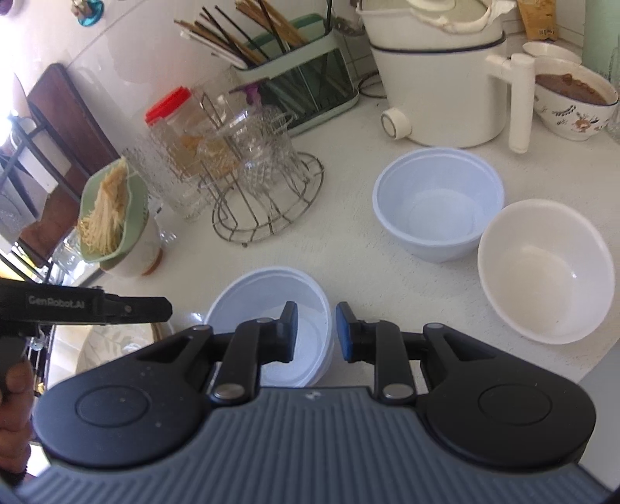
**Question:** Quick one: depth of pixel (317, 420) in cm?
**Answer:** It's about 4.8cm away.

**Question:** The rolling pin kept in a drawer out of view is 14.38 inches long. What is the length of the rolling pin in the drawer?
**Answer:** 14.38 inches

**Question:** Checking: how far is the table located at (349, 240) from my camera right now in cm?
**Answer:** About 29.0cm from the camera.

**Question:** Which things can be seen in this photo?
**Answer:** Bowls, glasses, wire rack, jar, chopsticks, enoki-like mushrooms, white appliance, gripper

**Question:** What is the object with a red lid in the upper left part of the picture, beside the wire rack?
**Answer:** It is a clear jar.

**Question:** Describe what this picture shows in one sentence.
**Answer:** A black gripper reaches over a pale kitchen counter holding bowls, a wire rack with glasses, a utensil holder and a white appliance.

